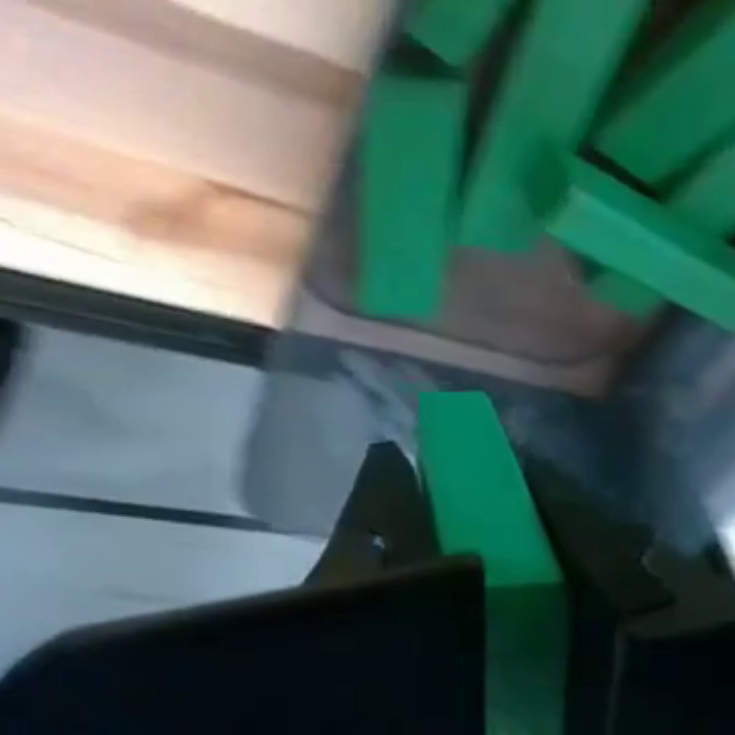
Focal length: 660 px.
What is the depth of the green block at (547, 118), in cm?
16.1
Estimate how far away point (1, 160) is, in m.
0.177
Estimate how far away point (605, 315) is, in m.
0.232
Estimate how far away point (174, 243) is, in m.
0.202
